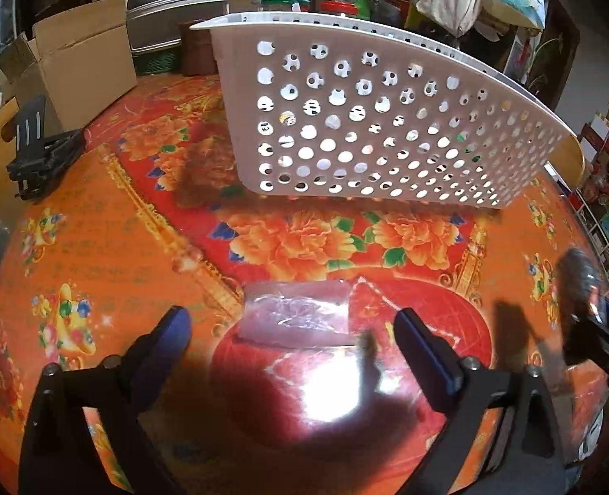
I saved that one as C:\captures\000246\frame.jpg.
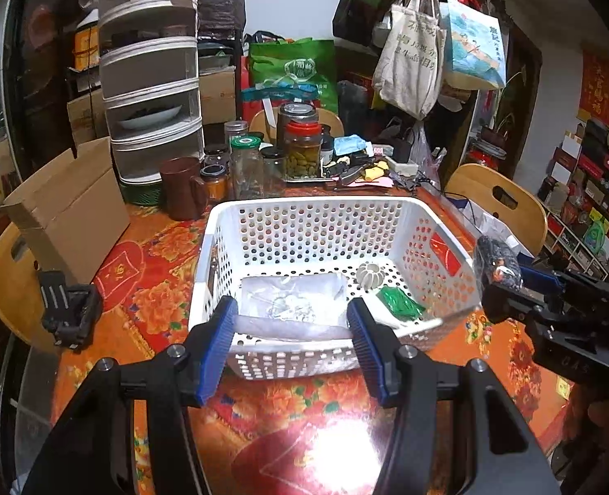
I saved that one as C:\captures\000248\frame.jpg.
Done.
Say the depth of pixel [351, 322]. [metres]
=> About 0.113 m.
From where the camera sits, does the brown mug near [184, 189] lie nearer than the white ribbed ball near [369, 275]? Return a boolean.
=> False
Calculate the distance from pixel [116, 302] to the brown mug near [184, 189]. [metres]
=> About 0.251 m.
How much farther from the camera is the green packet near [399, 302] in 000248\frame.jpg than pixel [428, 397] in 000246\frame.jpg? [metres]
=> 0.267 m.
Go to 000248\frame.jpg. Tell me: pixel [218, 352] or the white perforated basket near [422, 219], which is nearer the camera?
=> Pixel [218, 352].
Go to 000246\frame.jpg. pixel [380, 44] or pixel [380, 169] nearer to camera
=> Pixel [380, 44].
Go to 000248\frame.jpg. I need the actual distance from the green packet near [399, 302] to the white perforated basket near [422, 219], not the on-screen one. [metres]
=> About 0.126 m.
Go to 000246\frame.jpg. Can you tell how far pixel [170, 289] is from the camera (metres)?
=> About 0.138 m.
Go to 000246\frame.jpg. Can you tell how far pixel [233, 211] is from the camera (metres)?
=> About 0.177 m.
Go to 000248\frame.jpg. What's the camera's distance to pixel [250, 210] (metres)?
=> About 0.331 m.
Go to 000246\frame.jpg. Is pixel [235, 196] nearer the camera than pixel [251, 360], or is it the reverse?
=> Pixel [251, 360].
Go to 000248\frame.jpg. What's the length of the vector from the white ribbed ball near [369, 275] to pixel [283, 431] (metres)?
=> About 0.240 m.
